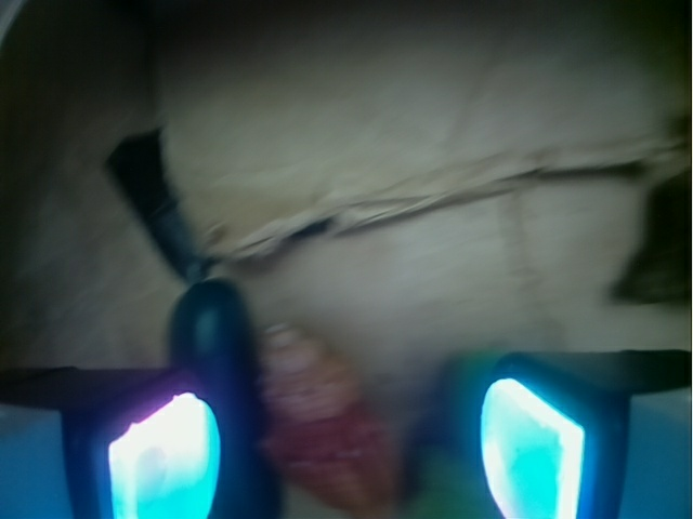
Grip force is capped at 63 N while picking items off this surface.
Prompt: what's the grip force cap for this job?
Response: 63 N

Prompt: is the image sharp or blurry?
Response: Blurry, soft focus throughout

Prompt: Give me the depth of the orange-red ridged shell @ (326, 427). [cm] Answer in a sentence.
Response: It's roughly 8.5 cm from the lens.

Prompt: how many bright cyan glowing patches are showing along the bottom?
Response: There are two bright cyan glowing patches.

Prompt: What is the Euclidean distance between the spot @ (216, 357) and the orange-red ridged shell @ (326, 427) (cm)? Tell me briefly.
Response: Close to 3.5 cm.

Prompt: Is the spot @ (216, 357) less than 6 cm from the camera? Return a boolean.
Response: false

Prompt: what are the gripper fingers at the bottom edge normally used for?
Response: They're used for grasping and holding objects.

